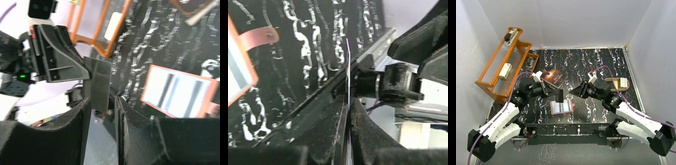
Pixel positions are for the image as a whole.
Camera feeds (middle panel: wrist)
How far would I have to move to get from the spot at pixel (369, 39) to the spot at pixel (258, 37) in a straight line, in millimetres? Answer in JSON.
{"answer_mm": 369}
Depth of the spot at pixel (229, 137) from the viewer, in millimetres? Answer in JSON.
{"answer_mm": 321}
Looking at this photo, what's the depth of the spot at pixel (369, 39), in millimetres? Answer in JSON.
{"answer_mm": 653}
